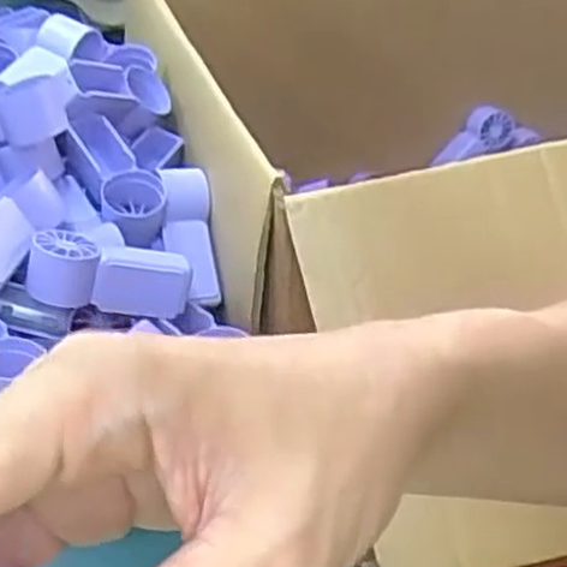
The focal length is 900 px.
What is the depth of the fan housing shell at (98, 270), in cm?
50.3
